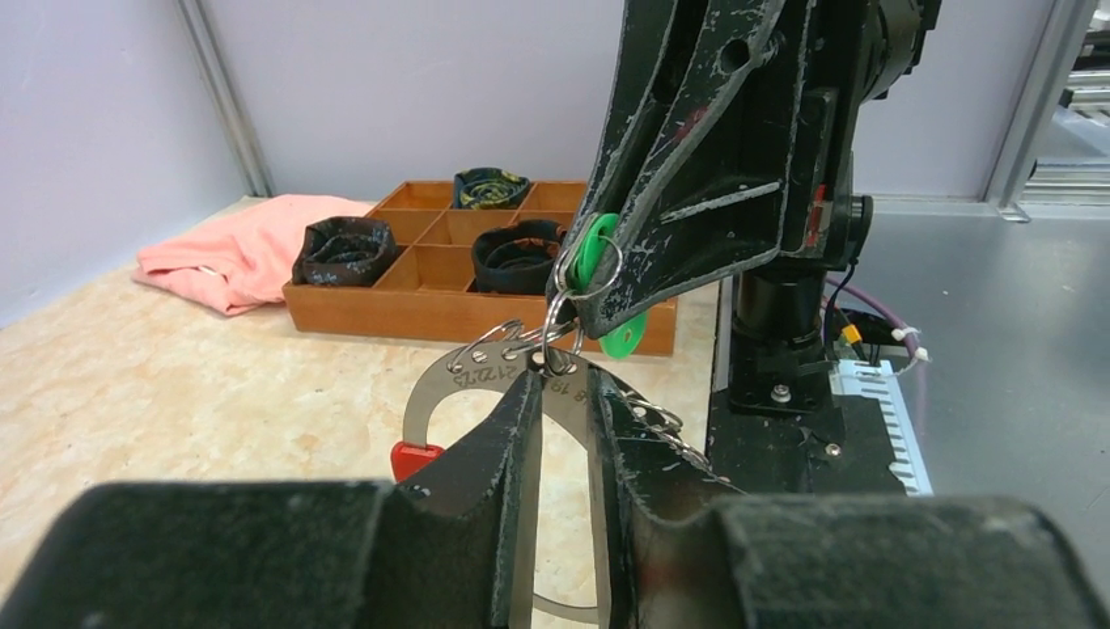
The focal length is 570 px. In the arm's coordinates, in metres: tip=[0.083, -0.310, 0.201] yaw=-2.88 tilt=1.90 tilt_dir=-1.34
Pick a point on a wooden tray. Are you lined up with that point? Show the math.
Wooden tray: at (422, 304)
Going straight down, the gripper lands at: (564, 388)
Gap right in the image ≈ -0.132 m
Gap up in the image ≈ 0.298 m
Image right, in the arm's axes = (cos(yaw), sin(yaw)) = (cos(-2.88), sin(-2.88)) = (-0.966, -0.259)
Image up, in the arm's axes = (-sin(yaw), cos(yaw)) = (0.259, -0.966)
Move = gap right · image right + gap up · image up = -0.132 · (-0.966, -0.259) + 0.298 · (0.259, -0.966) = (0.205, -0.254) m
Target = tip + move = (0.083, -0.310) + (0.205, -0.254) = (0.288, -0.564) m
Distance to move = √(0.205² + (-0.254)²) = 0.326 m
Lined up (within 0.02 m)? 0.326 ≥ 0.02, so no
